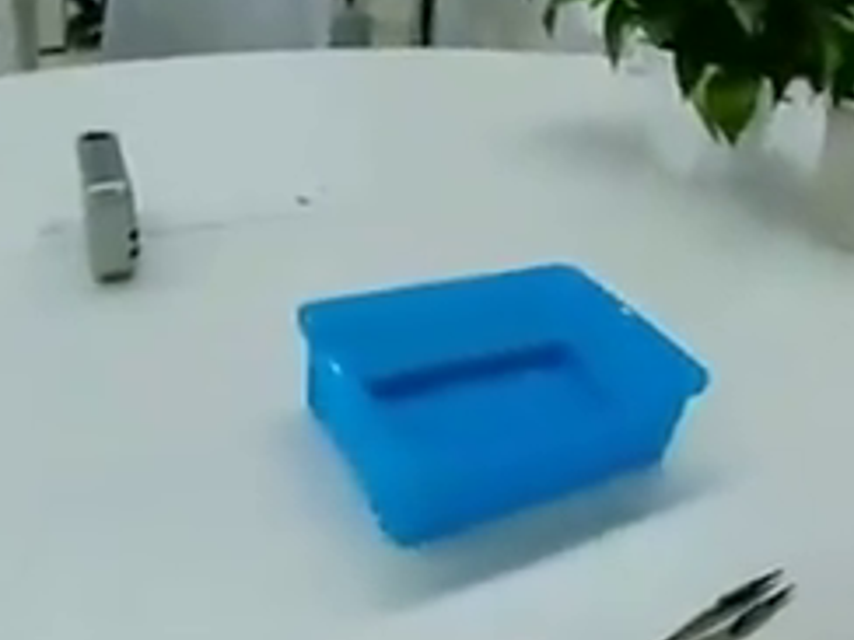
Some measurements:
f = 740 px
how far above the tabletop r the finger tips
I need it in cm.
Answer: 13.0 cm
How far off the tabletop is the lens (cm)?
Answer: 24.0 cm
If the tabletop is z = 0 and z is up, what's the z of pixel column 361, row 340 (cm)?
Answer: 3.3 cm
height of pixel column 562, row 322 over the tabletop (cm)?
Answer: 2.3 cm
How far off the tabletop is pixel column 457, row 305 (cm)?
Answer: 4.2 cm
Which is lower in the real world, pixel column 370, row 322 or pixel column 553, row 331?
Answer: pixel column 553, row 331
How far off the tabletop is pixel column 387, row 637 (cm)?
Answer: 0.0 cm
